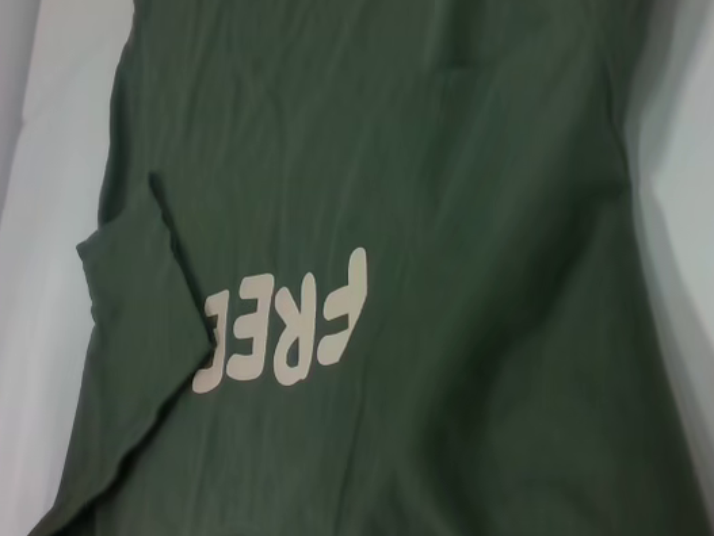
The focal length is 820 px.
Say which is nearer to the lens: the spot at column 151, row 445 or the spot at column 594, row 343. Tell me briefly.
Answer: Should be the spot at column 594, row 343.
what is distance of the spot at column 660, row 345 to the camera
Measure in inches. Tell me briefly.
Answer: It's about 8.8 in away.
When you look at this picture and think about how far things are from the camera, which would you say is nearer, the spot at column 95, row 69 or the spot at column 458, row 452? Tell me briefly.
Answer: Looks like the spot at column 458, row 452.
